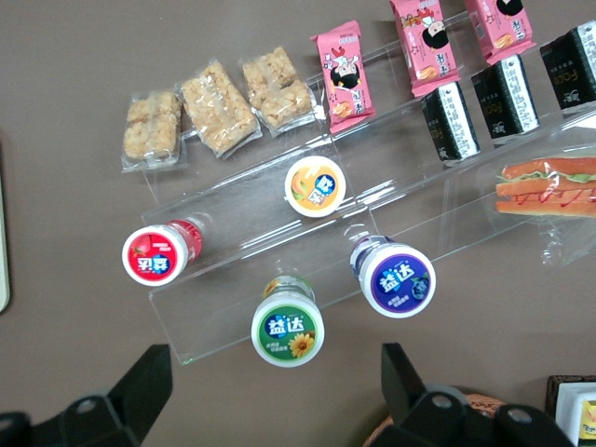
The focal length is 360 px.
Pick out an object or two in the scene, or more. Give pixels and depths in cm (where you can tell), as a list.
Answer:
- green gum [287, 326]: 26.7 cm
- clear stepped shelf [280, 234]

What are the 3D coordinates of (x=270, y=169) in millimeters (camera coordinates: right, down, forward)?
(-43, -73, 484)

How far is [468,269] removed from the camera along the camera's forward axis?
504mm

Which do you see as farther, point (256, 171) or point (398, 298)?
point (256, 171)

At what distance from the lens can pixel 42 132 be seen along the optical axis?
1.564 ft

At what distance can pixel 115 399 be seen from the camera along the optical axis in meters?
0.10

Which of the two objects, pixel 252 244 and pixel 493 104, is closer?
pixel 493 104

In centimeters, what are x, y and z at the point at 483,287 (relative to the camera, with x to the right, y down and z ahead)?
(25.8, 9.0, 50.7)

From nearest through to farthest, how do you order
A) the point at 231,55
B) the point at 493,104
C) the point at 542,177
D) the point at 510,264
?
1. the point at 542,177
2. the point at 493,104
3. the point at 231,55
4. the point at 510,264

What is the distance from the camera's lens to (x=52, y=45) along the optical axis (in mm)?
468

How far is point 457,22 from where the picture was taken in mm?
474

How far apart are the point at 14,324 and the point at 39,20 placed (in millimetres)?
412

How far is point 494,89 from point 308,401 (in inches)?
18.18

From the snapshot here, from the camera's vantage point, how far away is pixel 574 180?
28.0 centimetres

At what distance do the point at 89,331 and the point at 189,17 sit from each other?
0.45 m

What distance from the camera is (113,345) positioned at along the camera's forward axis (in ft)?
1.65

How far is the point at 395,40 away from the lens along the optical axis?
0.47m

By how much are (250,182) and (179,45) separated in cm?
20.4
